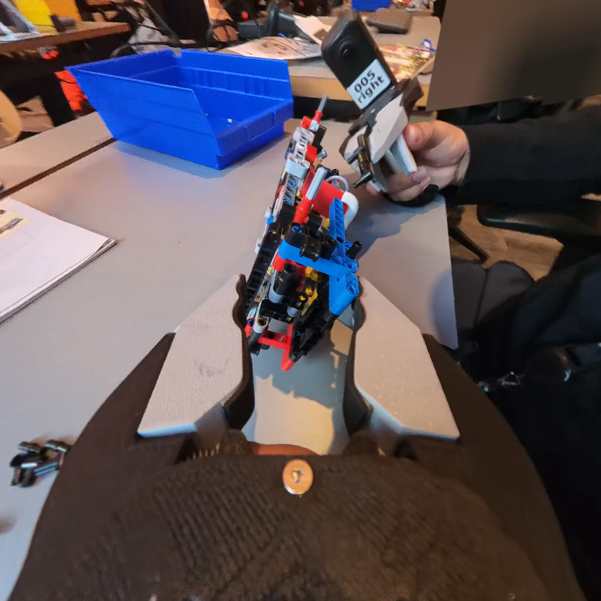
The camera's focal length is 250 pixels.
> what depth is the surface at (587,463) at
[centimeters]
15.8 cm
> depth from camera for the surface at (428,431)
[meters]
0.062 m
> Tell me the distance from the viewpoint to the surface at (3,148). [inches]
17.9 in
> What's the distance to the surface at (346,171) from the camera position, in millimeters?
391 mm
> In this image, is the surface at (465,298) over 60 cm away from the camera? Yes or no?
no
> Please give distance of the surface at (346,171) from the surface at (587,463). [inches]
15.6 in
